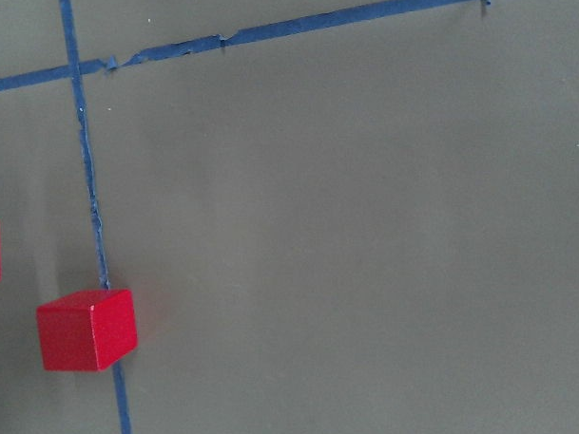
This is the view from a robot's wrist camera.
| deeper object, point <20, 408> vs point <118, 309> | Point <20, 408>. |
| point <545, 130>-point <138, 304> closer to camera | Point <545, 130>. |
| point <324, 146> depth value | 31.4 centimeters. |
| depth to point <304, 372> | 33.6 centimeters. |
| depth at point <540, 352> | 29.6 centimeters. |
